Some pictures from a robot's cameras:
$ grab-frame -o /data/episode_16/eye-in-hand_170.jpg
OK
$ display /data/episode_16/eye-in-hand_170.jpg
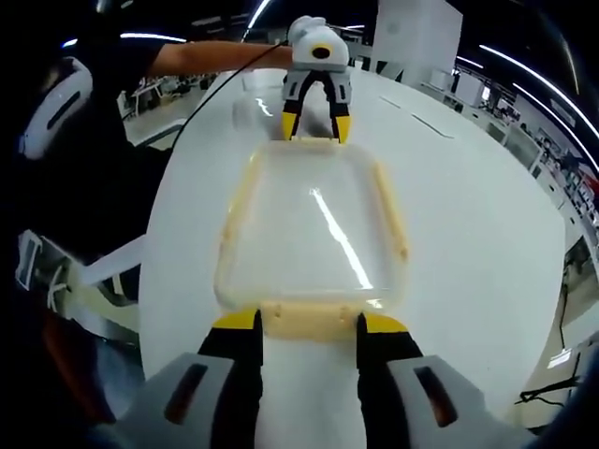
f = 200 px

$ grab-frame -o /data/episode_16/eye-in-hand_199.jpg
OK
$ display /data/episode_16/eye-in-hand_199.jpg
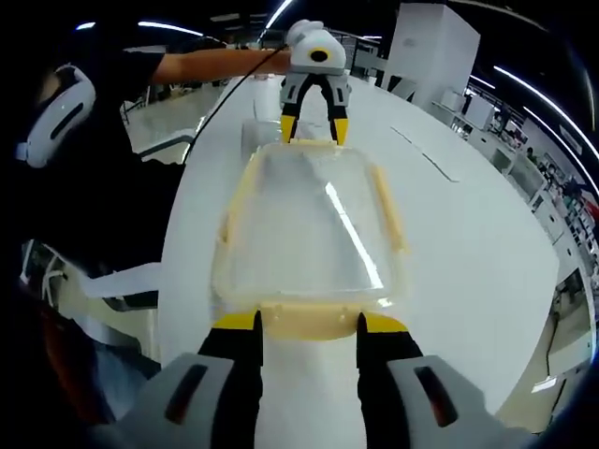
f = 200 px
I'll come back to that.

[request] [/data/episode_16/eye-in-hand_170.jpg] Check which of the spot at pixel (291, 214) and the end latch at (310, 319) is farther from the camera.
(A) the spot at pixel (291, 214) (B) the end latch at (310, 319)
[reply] A
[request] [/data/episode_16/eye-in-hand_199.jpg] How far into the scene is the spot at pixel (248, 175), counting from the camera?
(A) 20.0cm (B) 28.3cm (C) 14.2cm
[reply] A
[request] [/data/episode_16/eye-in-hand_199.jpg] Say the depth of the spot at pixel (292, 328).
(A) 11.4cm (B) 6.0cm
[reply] A
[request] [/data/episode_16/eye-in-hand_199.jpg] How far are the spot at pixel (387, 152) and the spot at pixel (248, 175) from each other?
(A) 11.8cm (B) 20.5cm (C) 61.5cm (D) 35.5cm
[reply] D
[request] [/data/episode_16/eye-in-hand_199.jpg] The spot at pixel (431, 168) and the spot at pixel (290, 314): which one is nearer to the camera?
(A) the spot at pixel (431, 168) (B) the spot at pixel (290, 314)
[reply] B
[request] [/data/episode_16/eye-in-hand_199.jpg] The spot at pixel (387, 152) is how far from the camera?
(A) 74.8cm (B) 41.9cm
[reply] B
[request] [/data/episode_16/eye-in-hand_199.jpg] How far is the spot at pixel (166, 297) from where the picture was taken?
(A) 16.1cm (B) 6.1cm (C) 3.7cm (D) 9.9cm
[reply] A
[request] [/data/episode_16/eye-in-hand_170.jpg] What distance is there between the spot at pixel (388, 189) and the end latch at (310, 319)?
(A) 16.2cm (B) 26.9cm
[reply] A
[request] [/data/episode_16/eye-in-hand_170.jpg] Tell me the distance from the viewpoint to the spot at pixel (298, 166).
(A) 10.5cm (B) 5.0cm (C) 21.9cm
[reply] C
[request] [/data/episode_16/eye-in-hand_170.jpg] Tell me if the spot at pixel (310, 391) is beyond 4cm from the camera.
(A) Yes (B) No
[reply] A
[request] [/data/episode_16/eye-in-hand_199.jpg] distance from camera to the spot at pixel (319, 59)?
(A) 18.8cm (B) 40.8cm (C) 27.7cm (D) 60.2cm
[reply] A
